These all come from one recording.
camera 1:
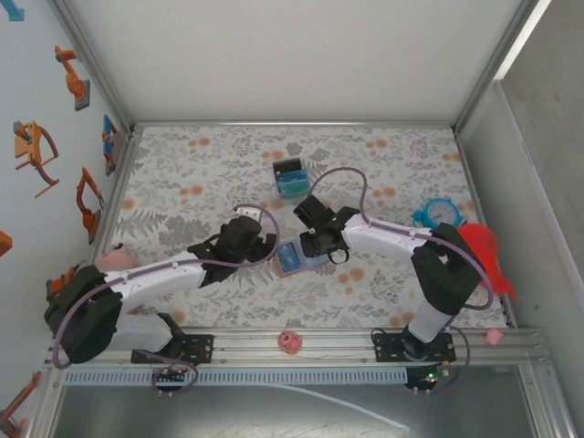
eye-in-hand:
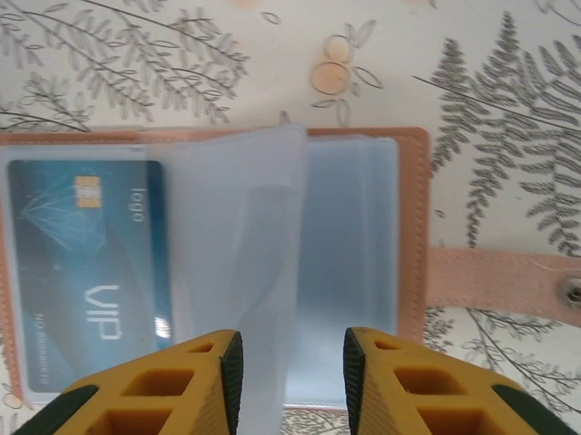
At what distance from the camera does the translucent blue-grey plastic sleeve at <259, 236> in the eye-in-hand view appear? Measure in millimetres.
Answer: Estimated at 123 mm.
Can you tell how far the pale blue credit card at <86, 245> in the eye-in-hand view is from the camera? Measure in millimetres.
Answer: Looks like 126 mm.
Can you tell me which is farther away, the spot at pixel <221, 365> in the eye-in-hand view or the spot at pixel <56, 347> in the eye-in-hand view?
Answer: That's the spot at pixel <56, 347> in the eye-in-hand view.
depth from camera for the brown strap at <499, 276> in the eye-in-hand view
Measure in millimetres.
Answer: 121 mm or so.
